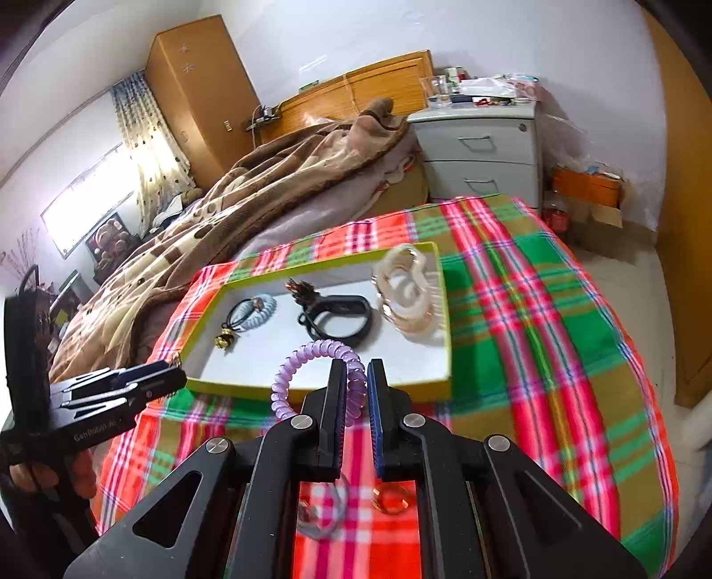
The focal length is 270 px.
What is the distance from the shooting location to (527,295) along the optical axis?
206mm

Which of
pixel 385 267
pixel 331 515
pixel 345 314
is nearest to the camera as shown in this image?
pixel 331 515

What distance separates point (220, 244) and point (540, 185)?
932 mm

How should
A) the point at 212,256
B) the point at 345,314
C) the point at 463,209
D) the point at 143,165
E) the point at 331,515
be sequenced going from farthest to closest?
the point at 143,165 → the point at 212,256 → the point at 463,209 → the point at 345,314 → the point at 331,515

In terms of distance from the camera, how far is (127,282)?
37.42 inches

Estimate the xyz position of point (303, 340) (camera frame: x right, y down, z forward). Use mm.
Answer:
(-49, 41, 262)

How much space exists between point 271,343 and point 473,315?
0.654ft

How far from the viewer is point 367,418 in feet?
0.608

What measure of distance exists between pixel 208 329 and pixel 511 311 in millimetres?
334

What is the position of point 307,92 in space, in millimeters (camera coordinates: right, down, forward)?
(-285, -1258, 1309)

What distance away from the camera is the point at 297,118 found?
1.490 meters

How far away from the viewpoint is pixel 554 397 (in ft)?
0.466

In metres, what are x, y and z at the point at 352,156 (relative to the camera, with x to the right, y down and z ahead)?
(-0.006, -0.434, 0.753)

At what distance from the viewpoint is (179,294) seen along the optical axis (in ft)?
1.665

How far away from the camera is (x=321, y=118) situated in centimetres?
135.8

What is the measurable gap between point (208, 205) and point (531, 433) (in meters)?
1.258

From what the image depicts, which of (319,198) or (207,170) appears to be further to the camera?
(207,170)

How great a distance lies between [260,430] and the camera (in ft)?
0.663

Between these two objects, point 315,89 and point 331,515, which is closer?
point 331,515

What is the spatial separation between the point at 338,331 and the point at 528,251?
0.214 metres

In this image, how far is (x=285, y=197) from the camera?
0.640m

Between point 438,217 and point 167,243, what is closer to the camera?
point 438,217

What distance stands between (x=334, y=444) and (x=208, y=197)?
4.892 feet
